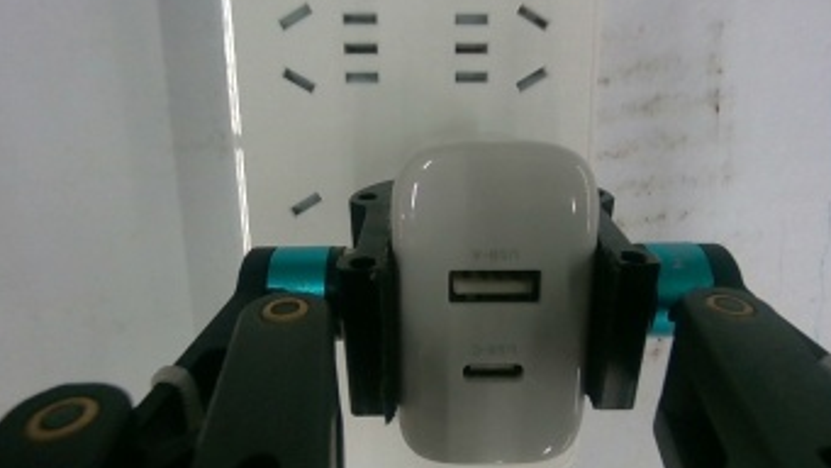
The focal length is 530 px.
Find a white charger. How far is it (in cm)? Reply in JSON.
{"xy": [493, 198], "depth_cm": 8.5}
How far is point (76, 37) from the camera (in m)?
0.142
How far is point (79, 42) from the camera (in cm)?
14.2
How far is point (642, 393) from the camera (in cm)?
17.6
